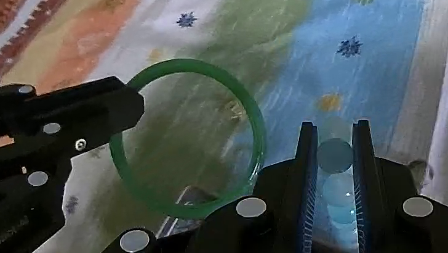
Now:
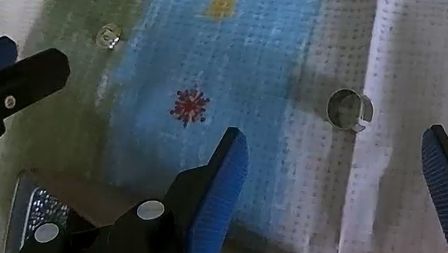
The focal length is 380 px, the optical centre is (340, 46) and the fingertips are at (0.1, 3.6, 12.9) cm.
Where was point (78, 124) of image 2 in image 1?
[202, 169]
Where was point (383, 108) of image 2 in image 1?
[438, 173]
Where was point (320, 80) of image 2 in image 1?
[399, 155]
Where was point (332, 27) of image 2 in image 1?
[407, 124]
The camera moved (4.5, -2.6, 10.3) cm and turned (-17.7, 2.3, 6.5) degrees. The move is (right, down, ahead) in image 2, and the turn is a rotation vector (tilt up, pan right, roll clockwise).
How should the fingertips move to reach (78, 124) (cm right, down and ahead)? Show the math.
Same point in image 1: (202, 169)
Lens distortion: too large to triangulate
Depth ≈ 18.8 cm
Right of the camera ≈ -16.0 cm
Down from the camera ≈ 4.8 cm
Offset = (right, down, depth) − fingertips = (-16.0, 4.8, 18.8) − (0.1, 3.6, 12.9) = (-16.1, 1.2, 5.9) cm
If I closed now, would that point be between the fingertips? no
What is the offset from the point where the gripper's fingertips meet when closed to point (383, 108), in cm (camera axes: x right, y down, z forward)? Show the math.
Same point in image 1: (438, 173)
Lens distortion: too large to triangulate
Depth ≈ 16.7 cm
Right of the camera = (x − centre x) × depth ÷ focal length = (383 − 340) × 16.7 ÷ 380 = 1.9 cm
Down from the camera = (y − centre y) × depth ÷ focal length = (108 − 46) × 16.7 ÷ 380 = 2.7 cm
Offset = (right, down, depth) − fingertips = (1.9, 2.7, 16.7) − (0.1, 3.6, 12.9) = (1.8, -0.9, 3.8) cm
If I closed now, would that point be between the fingertips? no
